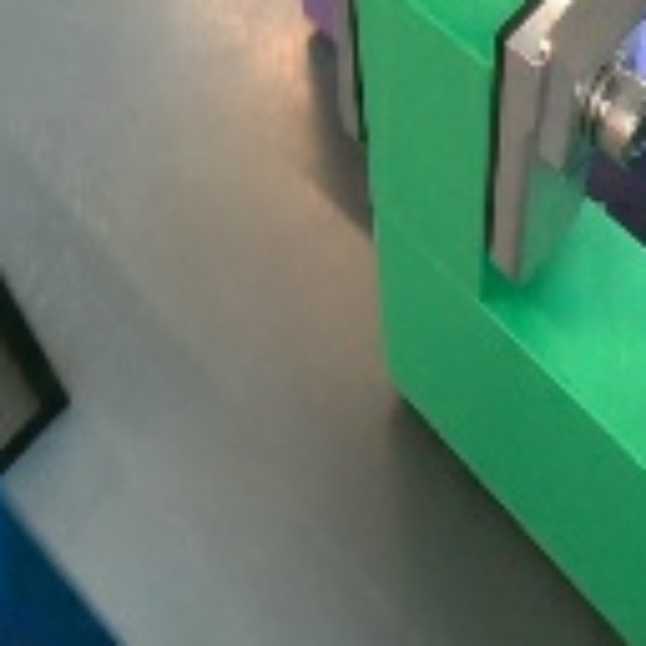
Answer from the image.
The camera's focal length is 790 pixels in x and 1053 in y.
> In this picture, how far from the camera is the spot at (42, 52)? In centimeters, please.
27.7cm.
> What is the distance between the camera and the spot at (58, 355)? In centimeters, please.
22.6cm.
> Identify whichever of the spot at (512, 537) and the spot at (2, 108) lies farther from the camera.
The spot at (2, 108).
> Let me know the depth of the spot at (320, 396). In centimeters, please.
21.3cm.
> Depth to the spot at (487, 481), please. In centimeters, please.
19.2cm.
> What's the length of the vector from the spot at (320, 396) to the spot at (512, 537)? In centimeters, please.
5.8cm.
